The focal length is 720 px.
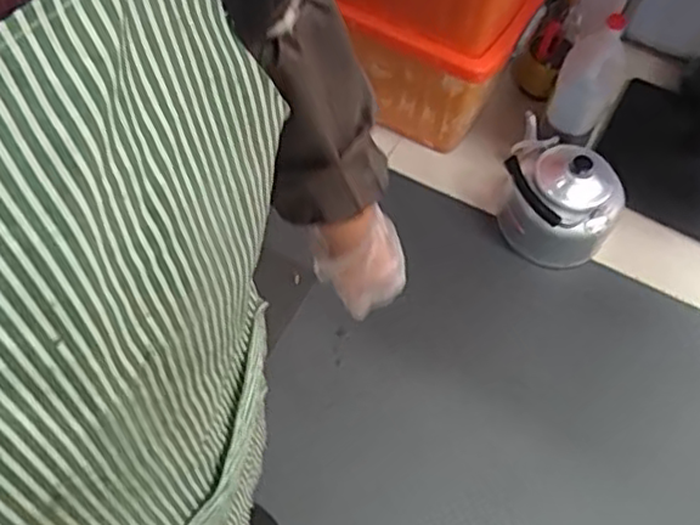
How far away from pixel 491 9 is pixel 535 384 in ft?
2.565

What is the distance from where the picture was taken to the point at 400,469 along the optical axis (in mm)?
1405

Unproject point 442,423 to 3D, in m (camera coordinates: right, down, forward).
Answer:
(0.188, 0.325, 1.457)

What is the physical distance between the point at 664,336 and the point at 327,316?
0.746 meters

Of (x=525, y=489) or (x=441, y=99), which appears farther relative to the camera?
(x=441, y=99)

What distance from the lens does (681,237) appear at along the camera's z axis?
5.722 ft

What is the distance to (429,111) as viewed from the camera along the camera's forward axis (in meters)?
1.688

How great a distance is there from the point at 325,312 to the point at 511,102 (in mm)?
792

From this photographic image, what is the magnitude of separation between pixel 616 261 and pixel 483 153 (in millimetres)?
423

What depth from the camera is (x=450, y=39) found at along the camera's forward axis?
4.902ft

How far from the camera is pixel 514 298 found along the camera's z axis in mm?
1600

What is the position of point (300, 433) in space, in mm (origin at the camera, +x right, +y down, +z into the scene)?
(-95, 330, 1395)

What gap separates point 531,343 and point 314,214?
3.667ft

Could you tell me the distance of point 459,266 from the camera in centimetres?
161.1

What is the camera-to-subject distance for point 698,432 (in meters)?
1.510

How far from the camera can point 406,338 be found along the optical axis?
1529 millimetres

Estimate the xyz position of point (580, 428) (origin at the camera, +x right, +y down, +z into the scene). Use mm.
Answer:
(480, 346, 1504)

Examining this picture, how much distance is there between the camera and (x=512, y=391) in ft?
4.972

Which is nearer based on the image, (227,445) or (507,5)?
(227,445)

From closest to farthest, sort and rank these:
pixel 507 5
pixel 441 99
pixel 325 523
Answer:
pixel 325 523
pixel 507 5
pixel 441 99

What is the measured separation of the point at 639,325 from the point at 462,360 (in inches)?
16.69

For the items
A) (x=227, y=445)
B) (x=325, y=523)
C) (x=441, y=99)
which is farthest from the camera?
(x=441, y=99)

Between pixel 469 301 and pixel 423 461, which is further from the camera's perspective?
pixel 469 301
